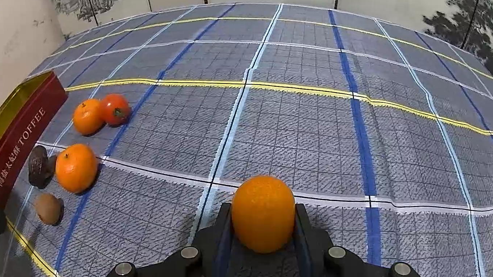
If the red tomato at (115,110) and the orange at (263,203) swapped places, which one would move leftward in the picture, the red tomato at (115,110) or the orange at (263,203)?

the orange

If the only one of the orange at (263,203) and the red tomato at (115,110) left unmoved is the one nearest the lens, is the orange at (263,203) left unmoved?

yes

Suppose the red tomato at (115,110) gets flicked horizontally so it leaves the picture as soon as possible. Does it go left or right?

left

Picture a shutter sliding up over the image from the bottom. Which gets covered first: the orange at (263,203) or the red tomato at (115,110)?

the orange

